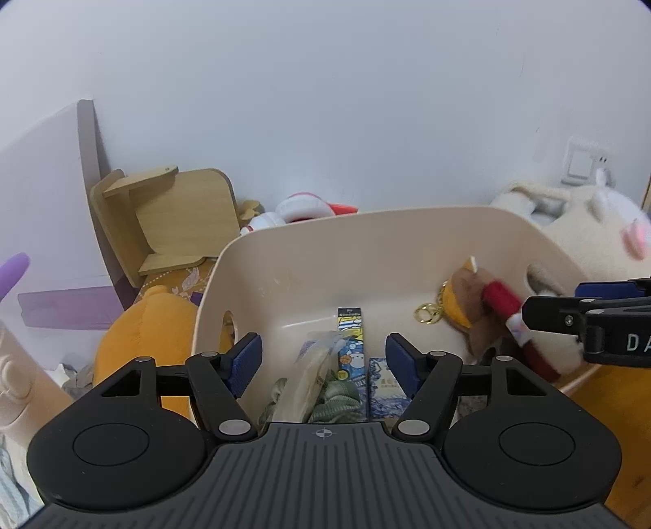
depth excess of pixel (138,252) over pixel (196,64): 12.4cm.
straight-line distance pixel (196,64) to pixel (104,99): 16.4cm.
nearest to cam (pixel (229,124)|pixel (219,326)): Pixel (219,326).
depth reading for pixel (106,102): 32.2cm.
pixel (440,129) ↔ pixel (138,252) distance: 50.1cm.
